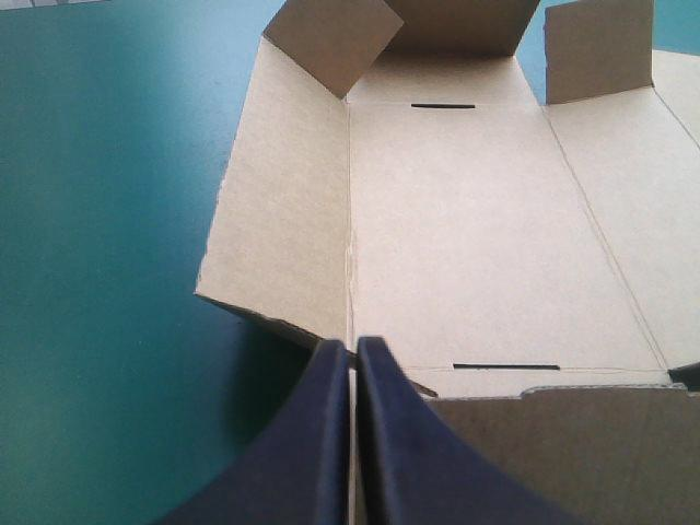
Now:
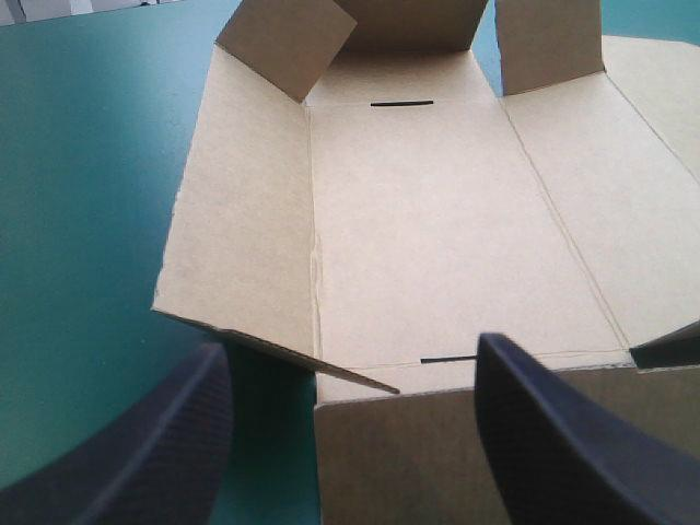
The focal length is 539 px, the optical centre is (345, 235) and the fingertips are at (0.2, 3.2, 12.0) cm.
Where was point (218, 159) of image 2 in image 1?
[261, 150]
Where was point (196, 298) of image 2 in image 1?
[236, 285]
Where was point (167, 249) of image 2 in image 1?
[211, 236]
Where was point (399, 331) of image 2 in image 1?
[433, 335]
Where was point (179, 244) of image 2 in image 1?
[222, 231]
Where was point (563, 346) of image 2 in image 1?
[600, 362]
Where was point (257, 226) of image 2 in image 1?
[296, 219]
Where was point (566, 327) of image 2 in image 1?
[603, 343]
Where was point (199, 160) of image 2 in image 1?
[243, 150]
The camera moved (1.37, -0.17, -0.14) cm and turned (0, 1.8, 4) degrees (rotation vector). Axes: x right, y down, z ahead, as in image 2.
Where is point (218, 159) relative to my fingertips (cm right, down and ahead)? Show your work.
Match in image 1: (261, 150)
Lens distortion: small
With the camera's turn undone = (261, 150) rotated by (0, -1.8, -4) degrees = (238, 156)
Disparity in x = 238 - 218 = 20 px
Pixels from centre = 238 - 345 = -107 px
Depth = (focal length * move right - pixels from centre * move ahead) / disparity = (539 * 1.37 - (-107) * (-0.14)) / 20 = (738.43 - 14.98) / 20 = 723.45 / 20 = 36.2 cm
Right of the camera = (x - centre x) * depth / focal length = (218 - 345) * 36.2 / 539 = -8.5 cm
Down from the camera = (y - centre y) * depth / focal length = (159 - 235) * 36.2 / 539 = -5.1 cm
From the fingertips = (right, down, depth) - fingertips = (-8.5, -5.1, 36.2) - (0.2, 3.2, 12.0) = (-8.7, -8.3, 24.2) cm
Is that point where the fingertips would close? no
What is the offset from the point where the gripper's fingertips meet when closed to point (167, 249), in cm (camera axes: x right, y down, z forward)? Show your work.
Match in image 1: (211, 236)
Lens distortion: small
With the camera's turn undone = (211, 236) rotated by (0, -1.8, -4) degrees = (193, 246)
Disparity in x = 193 - 167 = 26 px
Pixels from centre = 193 - 345 = -152 px
Depth = (focal length * move right - pixels from centre * move ahead) / disparity = (539 * 1.37 - (-152) * (-0.14)) / 26 = (738.43 - 21.28) / 26 = 717.15 / 26 = 27.6 cm
Right of the camera = (x - centre x) * depth / focal length = (167 - 345) * 27.6 / 539 = -9.1 cm
Down from the camera = (y - centre y) * depth / focal length = (249 - 235) * 27.6 / 539 = 0.7 cm
From the fingertips = (right, down, depth) - fingertips = (-9.1, 0.7, 27.6) - (0.2, 3.2, 12.0) = (-9.3, -2.5, 15.6) cm
Is that point where the fingertips would close? no
